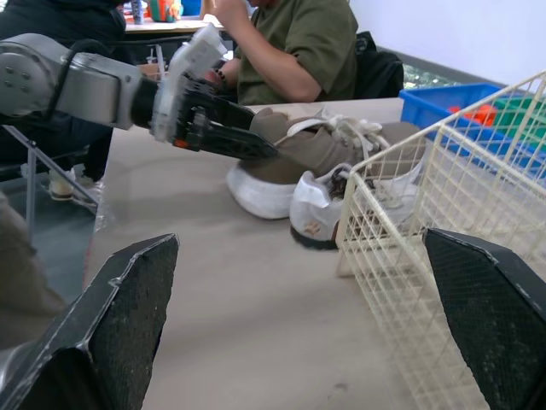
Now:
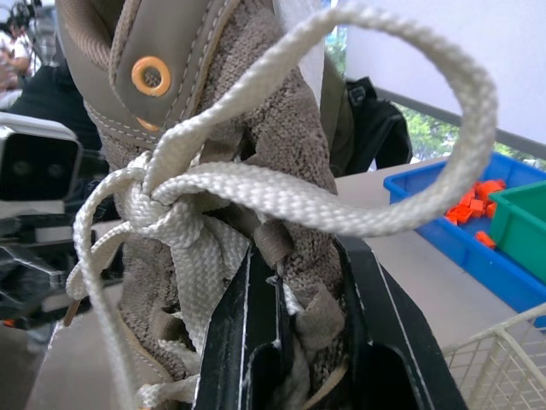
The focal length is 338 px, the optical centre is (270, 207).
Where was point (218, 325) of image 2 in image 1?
on the gripper
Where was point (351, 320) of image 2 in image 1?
on the gripper
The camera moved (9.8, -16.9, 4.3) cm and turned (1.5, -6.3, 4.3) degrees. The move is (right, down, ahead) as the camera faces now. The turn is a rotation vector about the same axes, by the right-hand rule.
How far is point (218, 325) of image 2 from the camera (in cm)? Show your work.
Match in image 1: it moves with the camera, so can't triangulate
Depth: about 6.3 cm
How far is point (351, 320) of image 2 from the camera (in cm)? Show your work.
Match in image 1: it moves with the camera, so can't triangulate
Depth: about 6.4 cm
